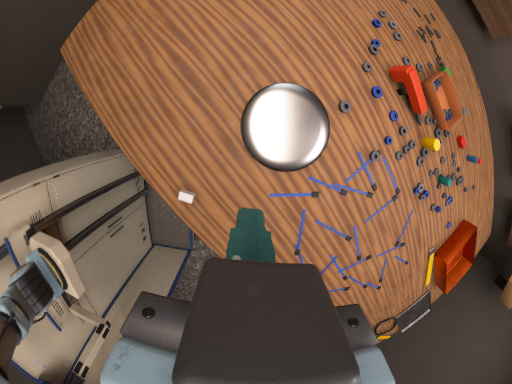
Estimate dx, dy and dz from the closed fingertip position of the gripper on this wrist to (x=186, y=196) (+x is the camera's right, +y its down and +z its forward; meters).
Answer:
(-0.218, -0.007, 0.427)

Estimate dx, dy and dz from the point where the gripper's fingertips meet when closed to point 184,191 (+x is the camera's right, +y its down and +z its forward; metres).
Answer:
(-0.228, -0.023, 0.435)

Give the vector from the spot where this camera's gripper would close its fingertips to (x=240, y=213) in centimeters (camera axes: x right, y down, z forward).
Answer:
(-0.7, -0.5, -1.6)

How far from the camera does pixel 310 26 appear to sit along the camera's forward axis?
0.45 m

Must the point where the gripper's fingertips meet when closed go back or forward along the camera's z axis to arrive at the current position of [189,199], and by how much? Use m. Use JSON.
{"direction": "forward", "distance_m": 0.431}

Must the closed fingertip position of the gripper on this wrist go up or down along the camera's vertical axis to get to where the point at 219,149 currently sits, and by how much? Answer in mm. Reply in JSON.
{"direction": "up", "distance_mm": 153}

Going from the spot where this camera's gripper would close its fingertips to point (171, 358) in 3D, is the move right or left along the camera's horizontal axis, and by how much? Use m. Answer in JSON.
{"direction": "left", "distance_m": 0.016}

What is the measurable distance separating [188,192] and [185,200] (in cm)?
2.8

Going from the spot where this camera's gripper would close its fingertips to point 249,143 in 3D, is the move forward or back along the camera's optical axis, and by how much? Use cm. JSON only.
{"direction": "forward", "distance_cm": 39.6}

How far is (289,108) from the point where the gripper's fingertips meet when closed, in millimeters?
463

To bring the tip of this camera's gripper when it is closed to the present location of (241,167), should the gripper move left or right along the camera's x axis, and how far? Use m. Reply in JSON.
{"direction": "left", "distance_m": 0.040}

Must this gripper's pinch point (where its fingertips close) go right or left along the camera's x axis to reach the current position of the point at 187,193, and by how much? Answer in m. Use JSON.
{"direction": "left", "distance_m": 0.215}

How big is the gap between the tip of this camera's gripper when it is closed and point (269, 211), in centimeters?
48.4

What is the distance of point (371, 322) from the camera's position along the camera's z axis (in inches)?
36.12

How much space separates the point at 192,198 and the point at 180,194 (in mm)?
42

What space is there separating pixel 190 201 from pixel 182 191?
42 millimetres

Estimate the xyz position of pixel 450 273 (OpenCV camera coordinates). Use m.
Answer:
(1.434, 0.601, 0.814)

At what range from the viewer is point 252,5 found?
42.7 centimetres

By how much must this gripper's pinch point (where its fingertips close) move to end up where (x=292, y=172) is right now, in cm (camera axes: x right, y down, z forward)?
(12.1, -8.4, 44.0)

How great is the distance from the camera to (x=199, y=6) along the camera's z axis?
41.9 cm
